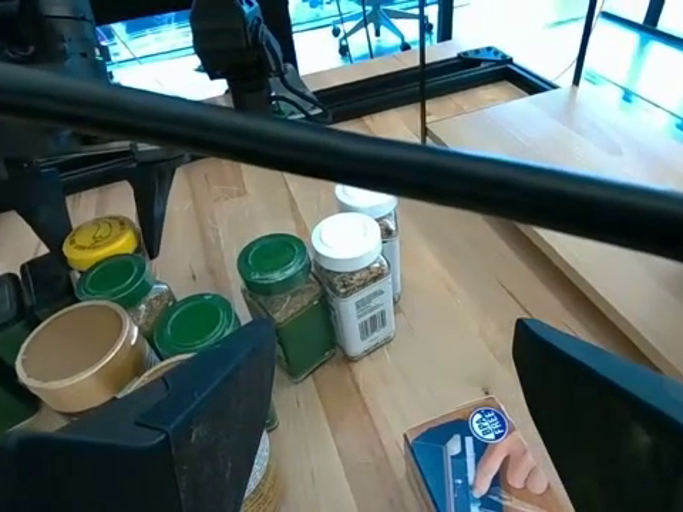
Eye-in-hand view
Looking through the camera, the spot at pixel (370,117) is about 0.633 metres away.
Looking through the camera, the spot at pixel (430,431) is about 0.240 metres away.
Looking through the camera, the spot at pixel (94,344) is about 0.261 metres away.
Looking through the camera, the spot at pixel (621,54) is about 2.536 metres away.
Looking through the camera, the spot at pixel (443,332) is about 0.356 metres away.
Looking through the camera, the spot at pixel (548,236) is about 0.359 metres away.
